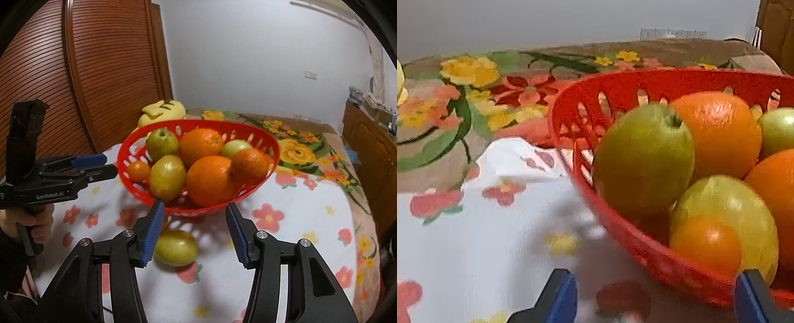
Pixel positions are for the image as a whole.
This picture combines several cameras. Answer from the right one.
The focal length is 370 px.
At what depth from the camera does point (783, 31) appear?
186.7cm

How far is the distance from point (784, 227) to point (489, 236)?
0.661 ft

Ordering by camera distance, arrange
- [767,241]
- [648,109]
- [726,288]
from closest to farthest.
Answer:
[726,288] → [767,241] → [648,109]

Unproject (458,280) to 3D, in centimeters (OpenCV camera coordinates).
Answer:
(-9.4, 7.7, 22.9)

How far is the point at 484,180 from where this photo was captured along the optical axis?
571 mm

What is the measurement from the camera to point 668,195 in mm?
193

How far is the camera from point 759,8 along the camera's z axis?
2.069m

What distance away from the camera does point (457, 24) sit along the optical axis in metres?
1.847

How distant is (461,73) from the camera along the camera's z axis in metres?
1.131

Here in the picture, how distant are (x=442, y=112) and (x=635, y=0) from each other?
143.1 centimetres

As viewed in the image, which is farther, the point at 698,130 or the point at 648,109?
the point at 698,130

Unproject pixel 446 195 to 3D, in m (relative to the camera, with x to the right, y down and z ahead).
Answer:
(-0.127, 0.027, 0.295)

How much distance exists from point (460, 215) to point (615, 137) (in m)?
0.155

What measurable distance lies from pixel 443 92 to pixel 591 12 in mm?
1203

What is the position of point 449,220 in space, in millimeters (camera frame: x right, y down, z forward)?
(-116, 44, 272)

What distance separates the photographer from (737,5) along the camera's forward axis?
6.747ft

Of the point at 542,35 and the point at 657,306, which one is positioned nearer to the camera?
the point at 657,306

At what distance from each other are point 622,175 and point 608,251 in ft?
0.278

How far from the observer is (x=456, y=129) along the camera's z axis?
0.888 metres

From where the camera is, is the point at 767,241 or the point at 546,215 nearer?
the point at 767,241

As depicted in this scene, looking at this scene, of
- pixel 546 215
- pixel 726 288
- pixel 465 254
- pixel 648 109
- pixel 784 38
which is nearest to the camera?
pixel 726 288

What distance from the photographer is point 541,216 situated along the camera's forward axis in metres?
0.281

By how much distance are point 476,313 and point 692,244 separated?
146mm
